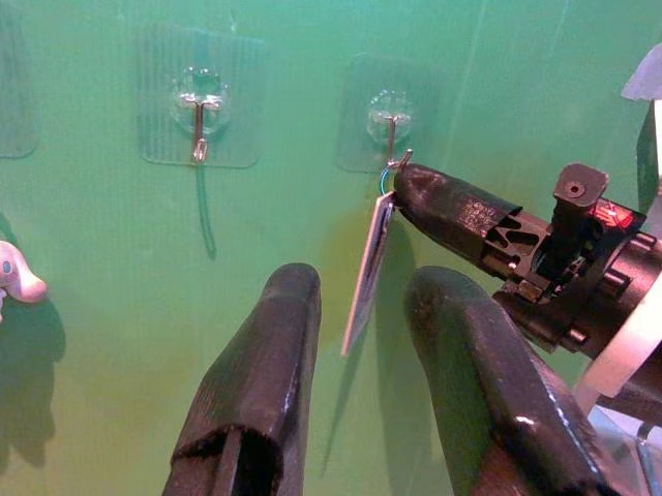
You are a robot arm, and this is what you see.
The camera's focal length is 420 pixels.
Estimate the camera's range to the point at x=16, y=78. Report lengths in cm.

Maybe 15.4 cm.

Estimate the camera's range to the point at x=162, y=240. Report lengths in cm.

Maybe 19.6 cm.

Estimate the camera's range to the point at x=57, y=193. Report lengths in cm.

Maybe 17.3 cm.

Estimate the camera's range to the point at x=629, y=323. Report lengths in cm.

Maybe 12.9 cm.

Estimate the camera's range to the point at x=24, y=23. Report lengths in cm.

Maybe 14.9 cm.

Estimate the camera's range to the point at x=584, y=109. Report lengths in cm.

Maybe 25.0 cm.

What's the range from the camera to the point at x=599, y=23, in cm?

The camera is 22.8 cm from the point at x=599, y=23.

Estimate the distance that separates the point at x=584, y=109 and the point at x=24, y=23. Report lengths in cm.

approx 27.7 cm

